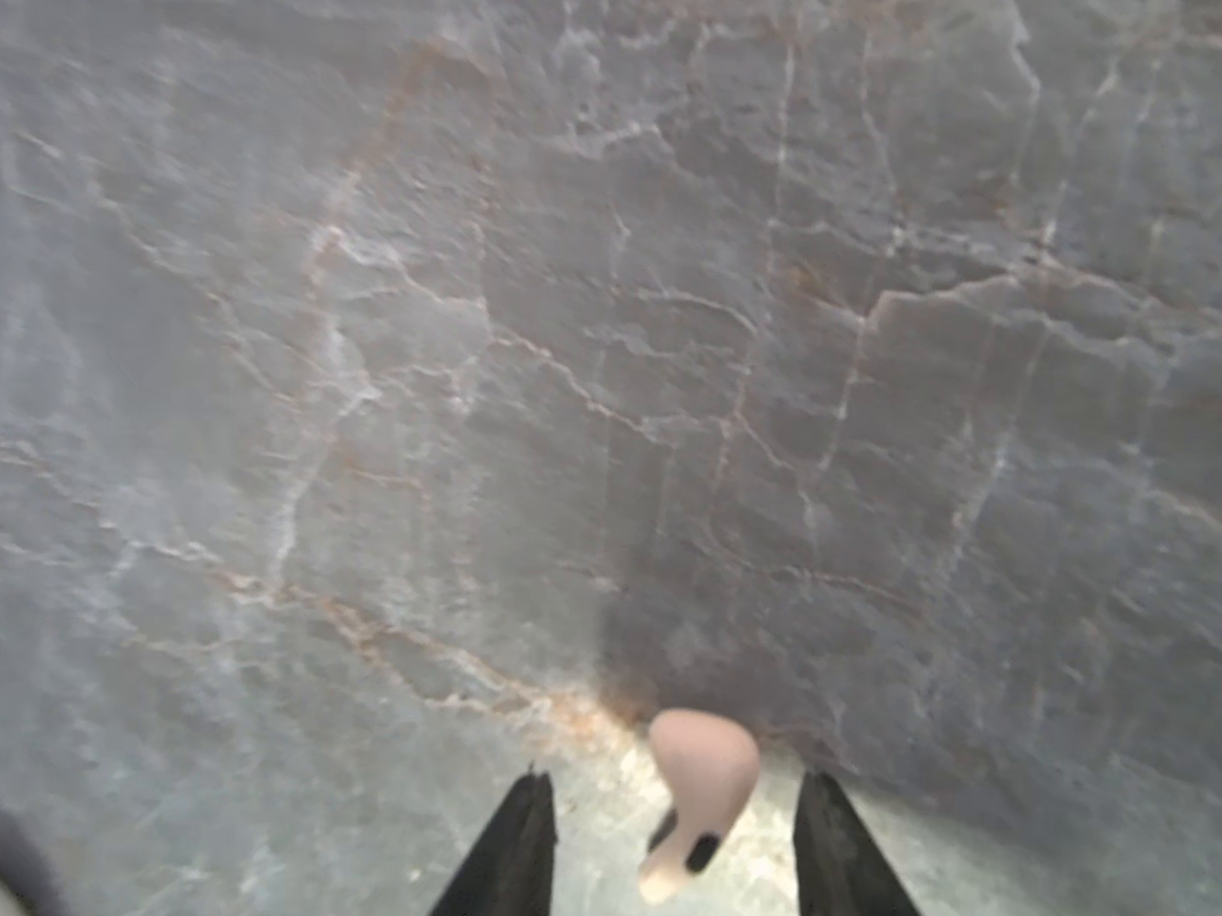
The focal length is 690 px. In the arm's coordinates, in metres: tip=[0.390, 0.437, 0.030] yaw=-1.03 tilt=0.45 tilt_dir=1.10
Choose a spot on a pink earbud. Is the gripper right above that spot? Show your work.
Pink earbud: pixel (705, 756)
Going straight down, the gripper lands at: (679, 777)
Offset right in the image ~ 0.004 m
Offset up in the image ~ 0.002 m
Image right, in the arm's axes = (cos(yaw), sin(yaw)) = (cos(-1.03), sin(-1.03)) = (0.515, -0.857)
Image up, in the arm's axes = (-sin(yaw), cos(yaw)) = (0.857, 0.515)
Move = offset right * image right + offset up * image up = 0.004 * (0.515, -0.857) + 0.002 * (0.857, 0.515) = (0.004, -0.002) m
New position = tip + move = (0.390, 0.437) + (0.004, -0.002) = (0.394, 0.435) m
Distance to move = sqrt(0.004**2 + (-0.002)**2) = 0.004 m
Lined up (within 0.02 m)? 0.004 < 0.02, so yes
